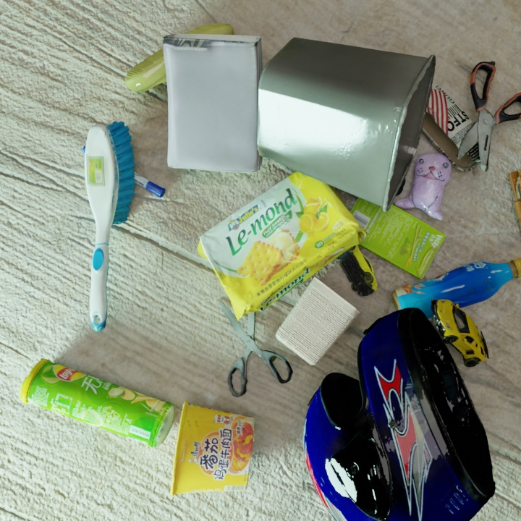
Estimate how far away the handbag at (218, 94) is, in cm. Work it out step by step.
Opposite edges: (211, 34), (211, 170)
Real span across the view ≈ 20.7 cm
Apparent span = 170 - 34 = 136 px
Focal length ≈ 660 px
Distance from the camera = focal length × real span / apparent span = 660 × 20.7 / 136 = 100.5 cm
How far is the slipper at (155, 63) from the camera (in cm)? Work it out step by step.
Opposite edges: (128, 88), (228, 24)
Real span across the view ≈ 18.9 cm
Apparent span = √((228 - 128)² + (88 - 24)²) = 119 px
Distance from the camera = focal length × real span / apparent span = 660 × 18.9 / 119 = 104.8 cm
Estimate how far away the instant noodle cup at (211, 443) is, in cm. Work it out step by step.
Opposite edges: (187, 401), (187, 493)
Real span across the view ≈ 13.7 cm
Apparent span = 493 - 401 = 92 px
Distance from the camera = focal length × real span / apparent span = 660 × 13.7 / 92 = 98.3 cm
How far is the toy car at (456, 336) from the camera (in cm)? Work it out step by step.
Opposite edges: (434, 299), (481, 362)
Real span across the view ≈ 12.1 cm
Apparent span = √((481 - 434)² + (362 - 299)²) = 79 px
Distance from the camera = focal length × real span / apparent span = 660 × 12.1 / 79 = 101.1 cm
